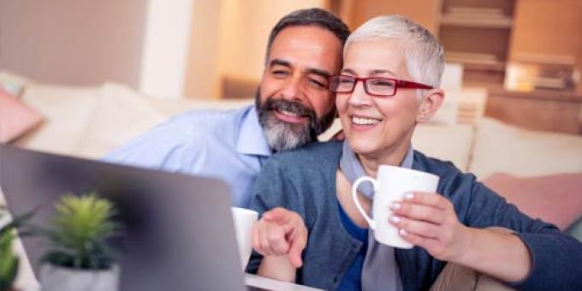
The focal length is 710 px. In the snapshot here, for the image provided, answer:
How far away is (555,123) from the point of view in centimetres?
334

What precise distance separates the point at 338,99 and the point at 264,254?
13.7 inches

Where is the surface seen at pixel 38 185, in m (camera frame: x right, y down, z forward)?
(-0.25, 0.04, 0.69)

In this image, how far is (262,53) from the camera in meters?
5.45

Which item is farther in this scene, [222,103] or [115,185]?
[222,103]

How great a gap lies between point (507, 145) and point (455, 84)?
1.25m

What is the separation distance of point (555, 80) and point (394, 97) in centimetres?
381

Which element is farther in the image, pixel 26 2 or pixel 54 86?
pixel 26 2

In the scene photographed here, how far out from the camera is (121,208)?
62cm

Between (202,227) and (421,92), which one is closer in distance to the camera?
(202,227)

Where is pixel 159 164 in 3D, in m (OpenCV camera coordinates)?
(-0.27, 0.04, 1.46)

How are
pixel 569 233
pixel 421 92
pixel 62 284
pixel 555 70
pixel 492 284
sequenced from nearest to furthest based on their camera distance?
pixel 62 284 → pixel 492 284 → pixel 421 92 → pixel 569 233 → pixel 555 70

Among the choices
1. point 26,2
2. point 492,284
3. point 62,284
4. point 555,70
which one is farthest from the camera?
point 555,70

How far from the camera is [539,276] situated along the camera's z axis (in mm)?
944

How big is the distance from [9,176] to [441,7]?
17.3 ft

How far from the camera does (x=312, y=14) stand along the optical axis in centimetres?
149

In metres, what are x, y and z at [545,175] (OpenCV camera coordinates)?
(0.63, 0.07, 1.76)

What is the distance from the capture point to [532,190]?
5.28 feet

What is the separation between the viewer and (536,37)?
529cm

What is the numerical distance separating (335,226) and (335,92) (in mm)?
241

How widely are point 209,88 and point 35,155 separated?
3523 millimetres

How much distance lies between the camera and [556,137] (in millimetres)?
1947

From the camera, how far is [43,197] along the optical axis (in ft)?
2.26
